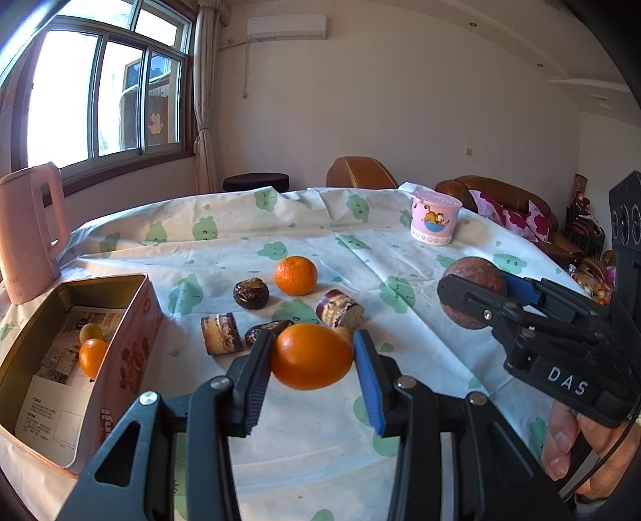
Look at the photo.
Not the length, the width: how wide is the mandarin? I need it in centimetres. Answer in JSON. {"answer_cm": 4.7}
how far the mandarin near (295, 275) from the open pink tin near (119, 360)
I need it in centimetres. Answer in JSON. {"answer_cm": 18.2}
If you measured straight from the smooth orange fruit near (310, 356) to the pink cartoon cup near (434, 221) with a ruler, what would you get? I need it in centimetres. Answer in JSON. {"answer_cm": 38.3}
